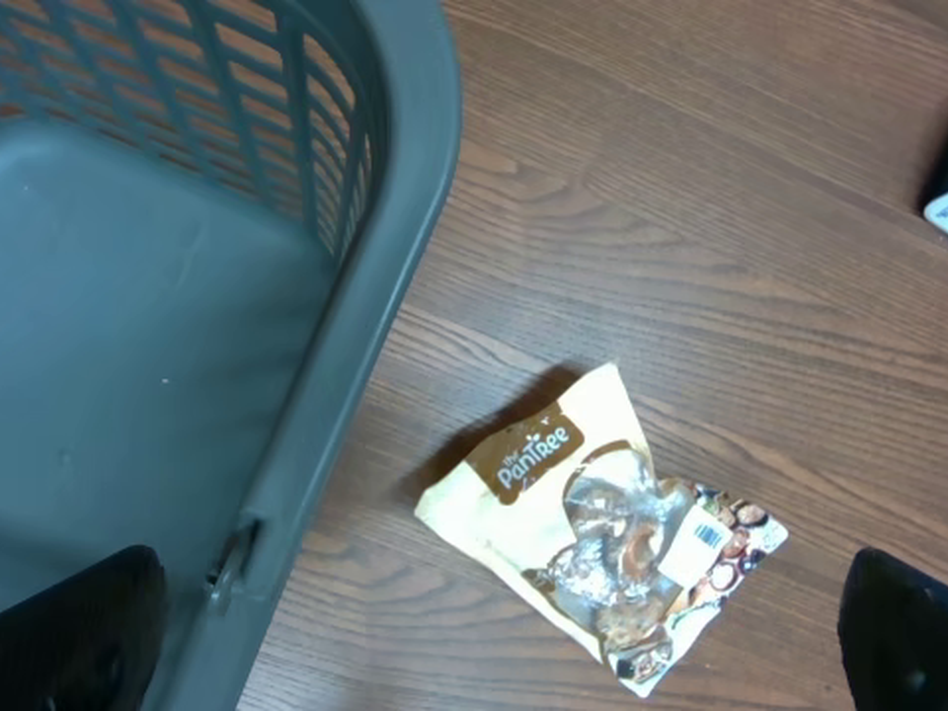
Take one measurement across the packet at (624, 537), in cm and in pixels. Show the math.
Real size ≈ 19.6 cm
Opposite edges: (504, 430), (714, 616)
Size in the image = √((714 - 504)² + (616 - 430)²) = 281 px
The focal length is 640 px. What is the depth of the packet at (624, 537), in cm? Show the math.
Distance from the camera = focal length · real size / size in the image = 640 · 19.6 / 281 = 44.6 cm
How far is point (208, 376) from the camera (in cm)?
39.9
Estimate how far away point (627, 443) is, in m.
0.43
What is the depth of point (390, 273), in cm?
15.6
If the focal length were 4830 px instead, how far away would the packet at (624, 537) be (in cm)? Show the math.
Distance from the camera = focal length · real size / size in the image = 4830 · 19.6 / 281 = 336.9 cm
